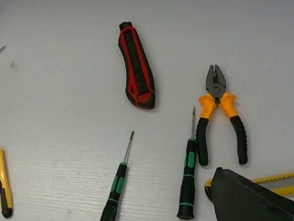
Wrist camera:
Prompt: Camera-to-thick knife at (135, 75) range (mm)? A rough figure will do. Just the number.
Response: 489

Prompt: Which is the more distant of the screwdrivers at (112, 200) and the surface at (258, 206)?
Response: screwdrivers at (112, 200)

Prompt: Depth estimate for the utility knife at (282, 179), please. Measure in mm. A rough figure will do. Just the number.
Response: 400

